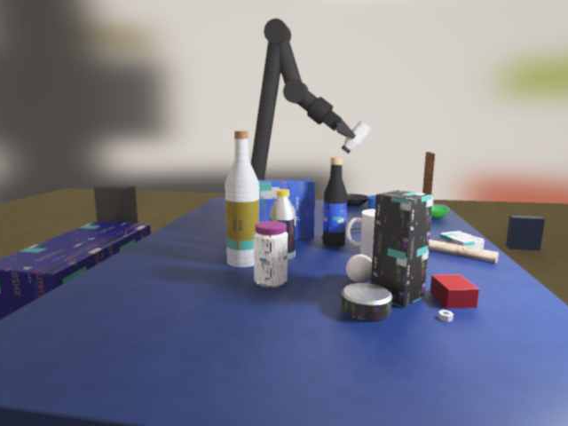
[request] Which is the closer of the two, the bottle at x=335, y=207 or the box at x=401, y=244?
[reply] The nearer one is the box.
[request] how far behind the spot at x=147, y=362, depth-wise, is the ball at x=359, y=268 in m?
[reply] 0.252 metres behind.
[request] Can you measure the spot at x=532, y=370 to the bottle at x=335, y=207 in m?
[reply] Close to 0.577 metres.
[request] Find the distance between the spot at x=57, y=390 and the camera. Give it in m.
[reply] Its depth is about 0.480 metres.
